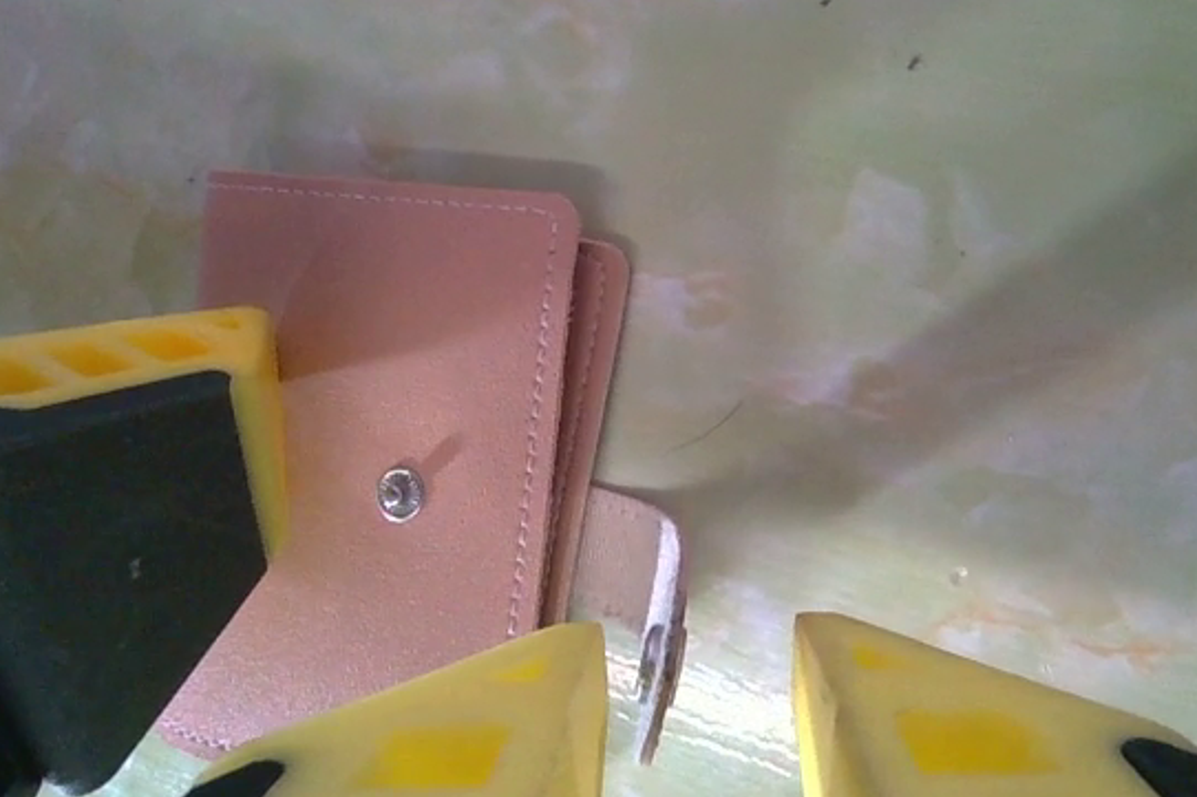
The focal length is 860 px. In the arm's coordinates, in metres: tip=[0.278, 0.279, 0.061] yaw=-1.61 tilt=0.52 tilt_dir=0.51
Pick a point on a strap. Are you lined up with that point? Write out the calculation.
Strap: at (628, 575)
Where the gripper would land: (783, 544)
Gap right in the picture ≈ -0.026 m
Gap up in the picture ≈ -0.007 m
Picture right, in the arm's axes = (cos(yaw), sin(yaw)) = (cos(-1.61), sin(-1.61)) = (-0.039, -0.999)
Picture up, in the arm's axes = (-sin(yaw), cos(yaw)) = (0.999, -0.039)
Move = gap right * picture right + gap up * picture up = -0.026 * (-0.039, -0.999) + (-0.007) * (0.999, -0.039) = (-0.006, 0.026) m
Target = tip + move = (0.278, 0.279) + (-0.006, 0.026) = (0.272, 0.305) m
Length of the move = sqrt((-0.006)^2 + 0.026^2) = 0.027 m
Lined up (within 0.02 m)? 0.027 >= 0.02, so no
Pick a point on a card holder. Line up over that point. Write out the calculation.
Card holder: at (447, 319)
Where the gripper would land: (783, 544)
Gap right in the picture ≈ -0.056 m
Gap up in the picture ≈ 0.038 m
Picture right, in the arm's axes = (cos(yaw), sin(yaw)) = (cos(-1.61), sin(-1.61)) = (-0.039, -0.999)
Picture up, in the arm's axes = (-sin(yaw), cos(yaw)) = (0.999, -0.039)
Move = gap right * picture right + gap up * picture up = -0.056 * (-0.039, -0.999) + 0.038 * (0.999, -0.039) = (0.040, 0.054) m
Target = tip + move = (0.278, 0.279) + (0.040, 0.054) = (0.318, 0.333) m
Length of the move = sqrt(0.040^2 + 0.054^2) = 0.067 m
Already lined up (within 0.02 m)? 0.067 >= 0.02, so no
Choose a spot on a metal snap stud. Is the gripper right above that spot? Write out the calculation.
Metal snap stud: at (403, 486)
Where the gripper would land: (783, 544)
Gap right in the picture ≈ -0.064 m
Gap up in the picture ≈ 0.008 m
Picture right, in the arm's axes = (cos(yaw), sin(yaw)) = (cos(-1.61), sin(-1.61)) = (-0.039, -0.999)
Picture up, in the arm's axes = (-sin(yaw), cos(yaw)) = (0.999, -0.039)
Move = gap right * picture right + gap up * picture up = -0.064 * (-0.039, -0.999) + 0.008 * (0.999, -0.039) = (0.010, 0.064) m
Target = tip + move = (0.278, 0.279) + (0.010, 0.064) = (0.288, 0.343) m
Length of the move = sqrt(0.010^2 + 0.064^2) = 0.065 m
Lined up (within 0.02 m)? 0.065 >= 0.02, so no
